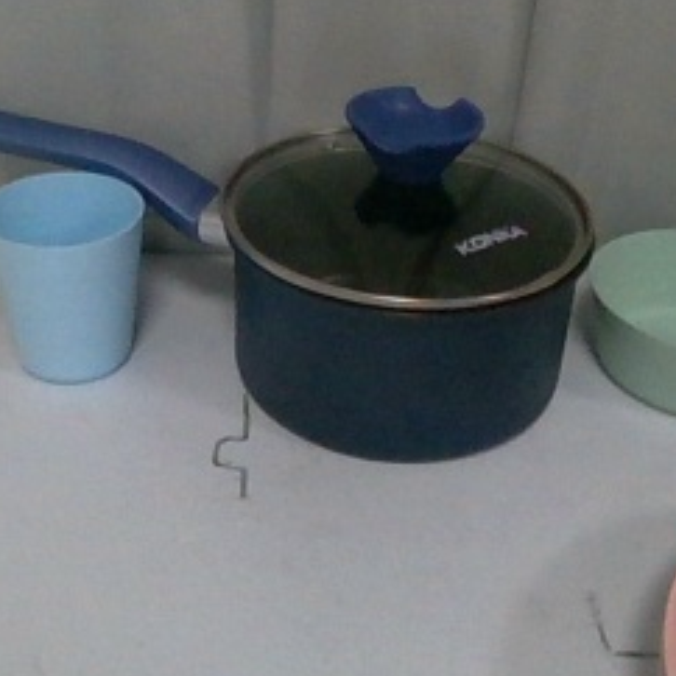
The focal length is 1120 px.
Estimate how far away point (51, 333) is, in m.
0.53
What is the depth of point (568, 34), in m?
0.55
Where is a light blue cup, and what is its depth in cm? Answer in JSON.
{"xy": [82, 294], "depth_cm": 51.8}
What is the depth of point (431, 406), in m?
0.48
